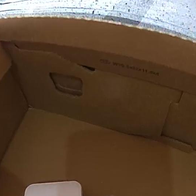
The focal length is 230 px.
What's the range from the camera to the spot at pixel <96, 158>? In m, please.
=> 0.199
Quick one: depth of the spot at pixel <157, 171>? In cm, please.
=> 18.7
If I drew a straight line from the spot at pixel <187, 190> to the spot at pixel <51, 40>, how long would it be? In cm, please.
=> 16.4
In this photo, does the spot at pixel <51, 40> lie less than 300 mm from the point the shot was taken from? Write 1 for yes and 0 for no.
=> 1
